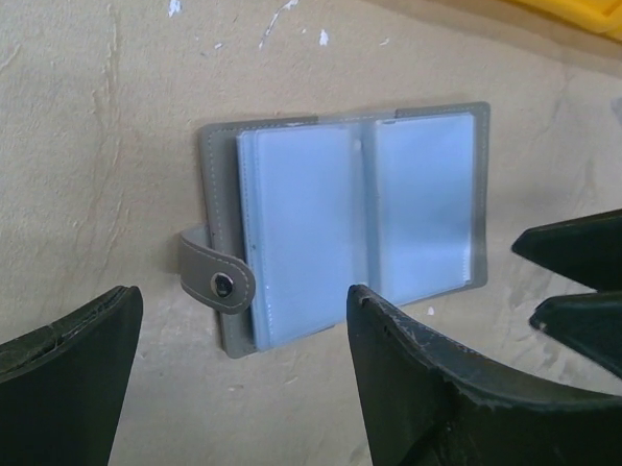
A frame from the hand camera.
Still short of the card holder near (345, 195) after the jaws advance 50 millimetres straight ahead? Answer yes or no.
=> yes
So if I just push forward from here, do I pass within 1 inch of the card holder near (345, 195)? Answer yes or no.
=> no
